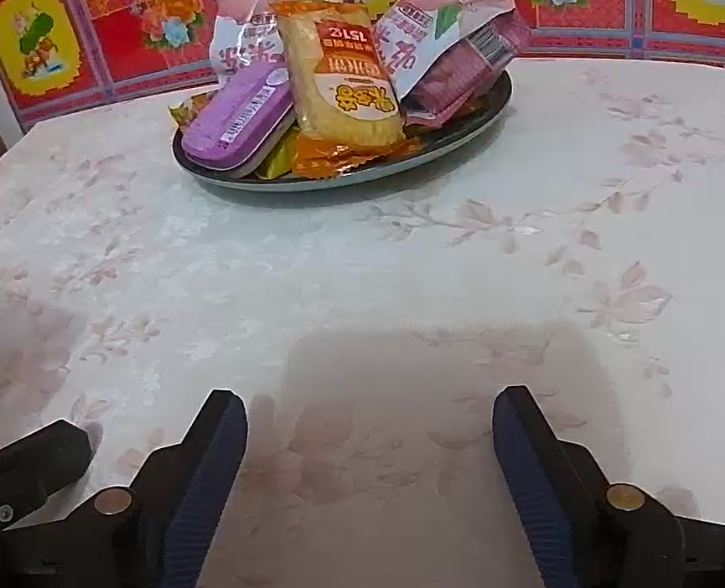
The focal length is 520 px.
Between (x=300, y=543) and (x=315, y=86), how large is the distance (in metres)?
0.152

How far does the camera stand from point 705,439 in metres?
0.106

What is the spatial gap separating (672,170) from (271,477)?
0.624ft

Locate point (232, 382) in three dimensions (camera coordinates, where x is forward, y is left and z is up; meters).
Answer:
(0.151, 0.039, -0.027)

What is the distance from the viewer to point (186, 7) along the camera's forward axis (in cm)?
33.8

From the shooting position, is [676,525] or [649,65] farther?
[649,65]

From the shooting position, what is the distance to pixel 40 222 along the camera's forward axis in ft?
0.835

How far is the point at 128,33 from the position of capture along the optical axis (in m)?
0.360

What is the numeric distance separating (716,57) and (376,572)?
0.383m

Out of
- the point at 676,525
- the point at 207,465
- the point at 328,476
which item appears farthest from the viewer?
the point at 328,476

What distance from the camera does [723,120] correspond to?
0.669 ft

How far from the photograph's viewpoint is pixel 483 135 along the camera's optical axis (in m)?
0.228

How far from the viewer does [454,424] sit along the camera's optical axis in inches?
5.02

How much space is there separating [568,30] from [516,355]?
0.271 metres

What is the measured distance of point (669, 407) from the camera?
0.115m

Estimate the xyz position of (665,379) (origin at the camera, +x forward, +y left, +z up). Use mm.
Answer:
(121, -81, -24)

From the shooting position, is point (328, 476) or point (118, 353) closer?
point (328, 476)

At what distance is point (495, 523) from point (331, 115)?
14.3cm

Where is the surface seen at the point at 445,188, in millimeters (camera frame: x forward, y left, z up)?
(202, -33, 42)

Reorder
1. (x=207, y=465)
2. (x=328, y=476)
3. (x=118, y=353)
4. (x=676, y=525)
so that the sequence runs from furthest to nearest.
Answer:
(x=118, y=353), (x=328, y=476), (x=207, y=465), (x=676, y=525)

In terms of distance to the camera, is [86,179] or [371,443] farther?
[86,179]

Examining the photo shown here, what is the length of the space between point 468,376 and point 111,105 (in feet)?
1.273

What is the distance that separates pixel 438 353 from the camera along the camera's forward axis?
144 millimetres
